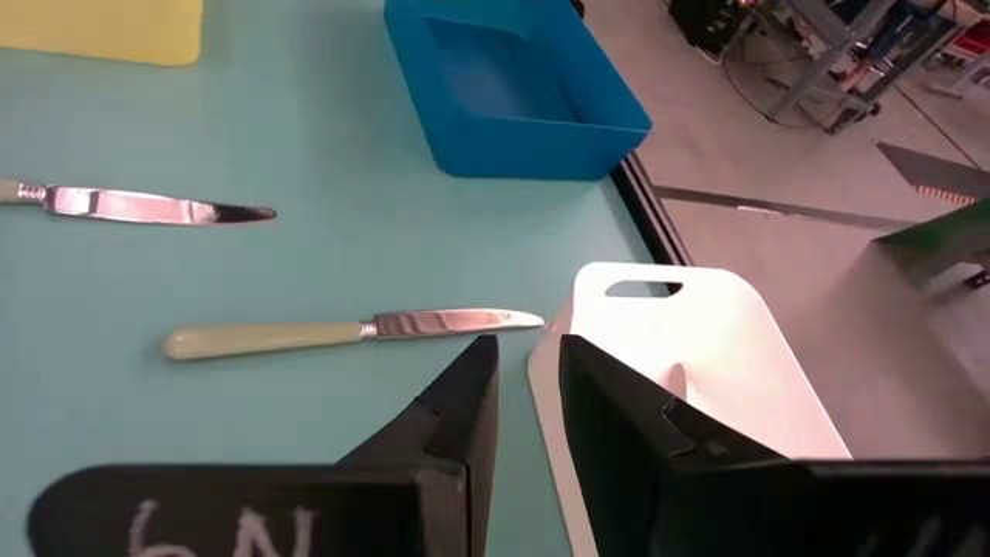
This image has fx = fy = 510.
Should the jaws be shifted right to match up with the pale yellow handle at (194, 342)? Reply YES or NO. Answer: NO
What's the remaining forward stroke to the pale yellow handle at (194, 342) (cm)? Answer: 12.4 centimeters ahead.
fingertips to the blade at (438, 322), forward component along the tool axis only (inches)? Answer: It's 7.4 inches.
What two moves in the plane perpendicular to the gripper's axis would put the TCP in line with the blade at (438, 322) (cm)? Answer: It's 4.3 centimeters left and 7.9 centimeters down in the gripper's frame.
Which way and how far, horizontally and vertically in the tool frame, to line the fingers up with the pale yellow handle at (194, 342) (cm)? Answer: Go 15.6 centimeters left and 6.0 centimeters down.
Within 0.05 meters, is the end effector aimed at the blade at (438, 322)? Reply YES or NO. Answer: NO
